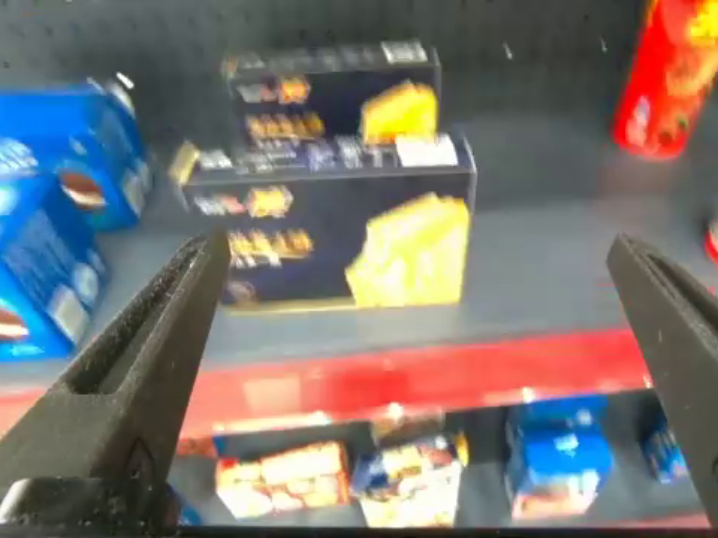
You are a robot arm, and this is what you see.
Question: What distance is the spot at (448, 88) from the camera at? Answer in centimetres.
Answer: 49.0 cm.

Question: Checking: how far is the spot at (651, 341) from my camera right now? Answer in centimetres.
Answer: 10.2 cm.

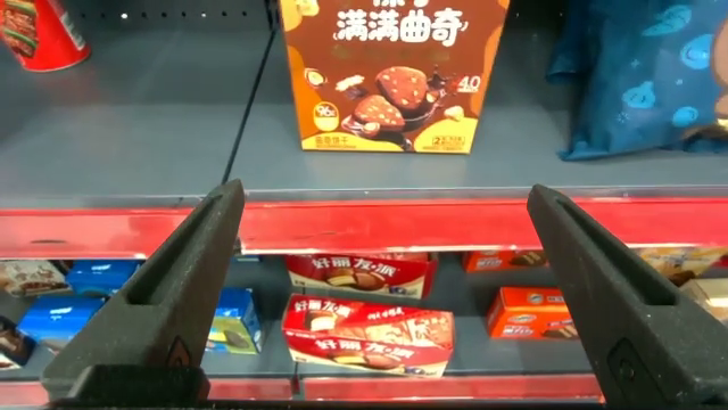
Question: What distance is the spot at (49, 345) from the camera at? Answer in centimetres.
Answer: 52.2 cm.

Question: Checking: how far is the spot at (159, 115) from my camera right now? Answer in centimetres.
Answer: 34.0 cm.

